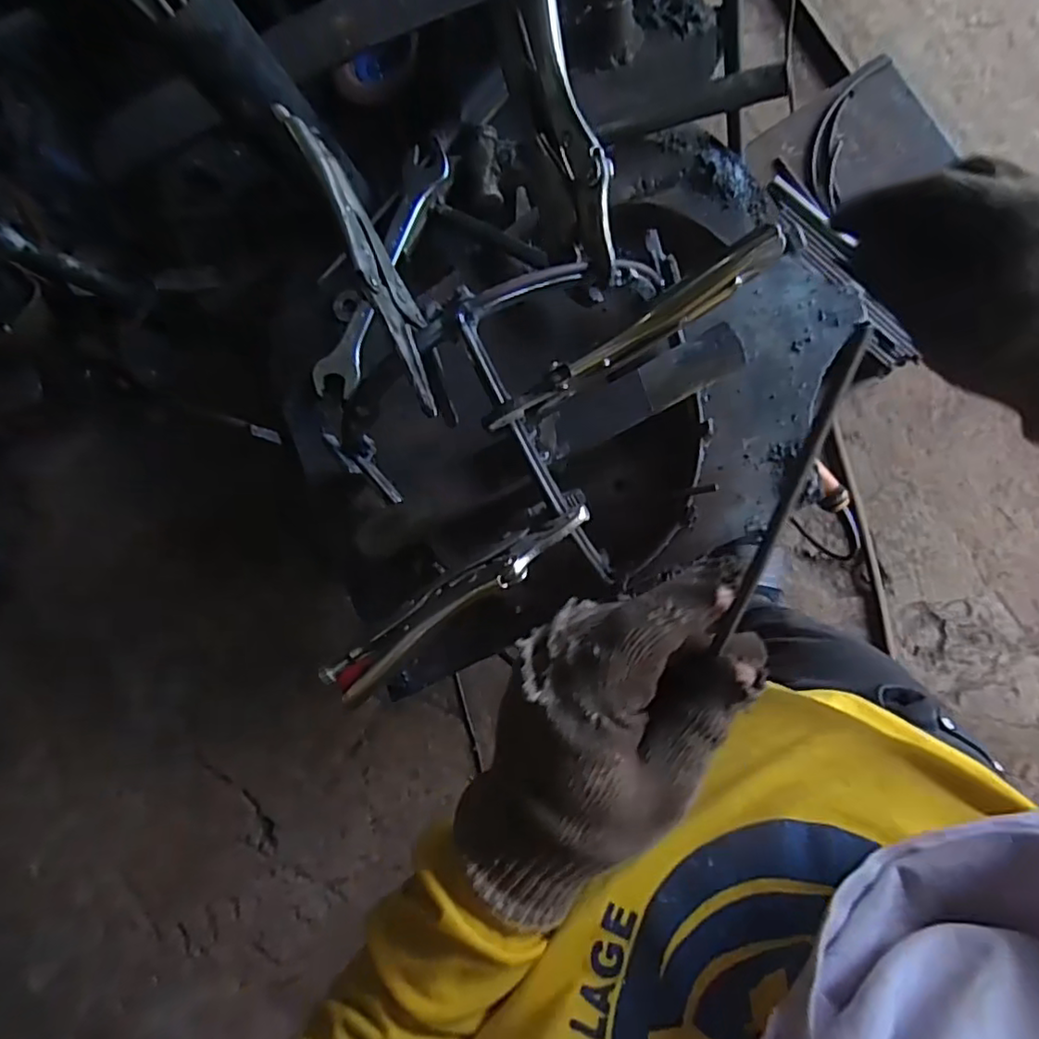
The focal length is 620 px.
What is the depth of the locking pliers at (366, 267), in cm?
36.6
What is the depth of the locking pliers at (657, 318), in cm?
32.3
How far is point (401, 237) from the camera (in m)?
0.492
